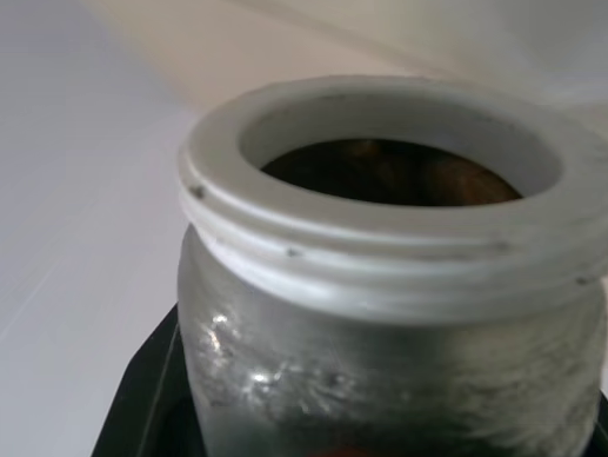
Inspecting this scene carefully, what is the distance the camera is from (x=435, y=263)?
0.267 feet

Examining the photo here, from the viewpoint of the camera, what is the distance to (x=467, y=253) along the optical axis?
0.273 ft

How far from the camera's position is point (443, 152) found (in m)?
0.074

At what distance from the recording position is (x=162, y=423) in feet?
0.190

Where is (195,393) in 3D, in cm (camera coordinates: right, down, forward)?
(-1.5, 2.3, 6.2)

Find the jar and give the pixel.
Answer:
(386, 319)

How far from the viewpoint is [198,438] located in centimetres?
6.0

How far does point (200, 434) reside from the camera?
60mm

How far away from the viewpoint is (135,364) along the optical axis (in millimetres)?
64

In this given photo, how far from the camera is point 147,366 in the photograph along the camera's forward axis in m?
0.063
